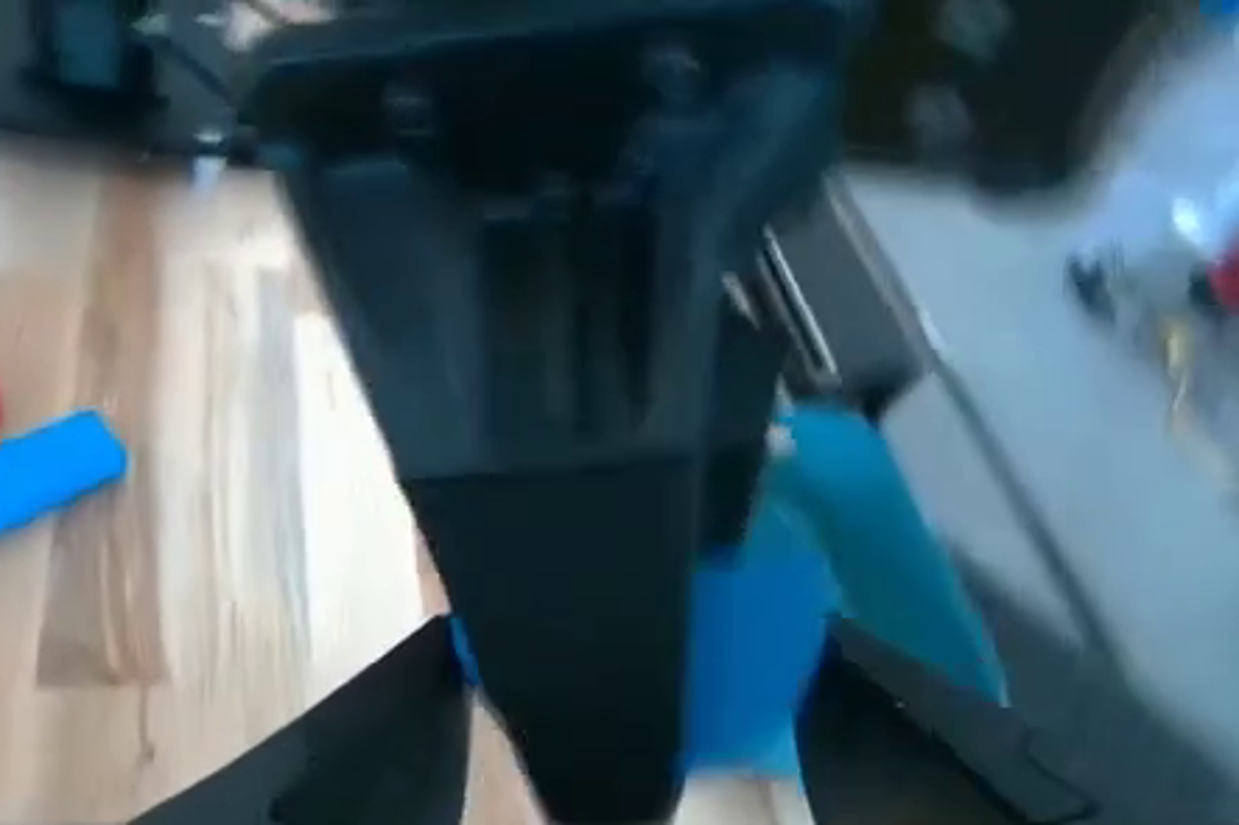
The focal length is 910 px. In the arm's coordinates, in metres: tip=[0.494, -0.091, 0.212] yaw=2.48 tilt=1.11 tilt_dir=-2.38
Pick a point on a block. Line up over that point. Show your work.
Block: pixel (759, 664)
Going straight down, the gripper lands: below the image
Offset right in the image ≈ 0.008 m
Offset up in the image ≈ -0.009 m (as if seen from straight overhead; perspective puts the point's pixel above the landing spot)
Image right, in the arm's axes = (cos(yaw), sin(yaw)) = (cos(2.48), sin(2.48)) = (-0.789, 0.614)
Image up, in the arm's axes = (-sin(yaw), cos(yaw)) = (-0.614, -0.789)
Move = offset right × image right + offset up × image up = 0.008 × (-0.789, 0.614) + (-0.009) × (-0.614, -0.789) = (-0.001, 0.012) m
Goal = tip + move = (0.494, -0.091) + (-0.001, 0.012) = (0.493, -0.079) m
Length of the move = √((-0.001)² + 0.012²) = 0.012 m
Lined up before moving (within 0.02 m)? 0.012 < 0.02, so yes
